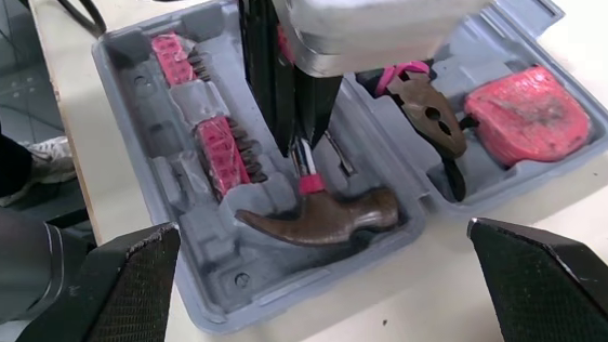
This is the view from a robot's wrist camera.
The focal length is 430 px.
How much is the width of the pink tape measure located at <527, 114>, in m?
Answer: approximately 0.058 metres
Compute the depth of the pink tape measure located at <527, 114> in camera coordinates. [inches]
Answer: approximately 9.0 inches
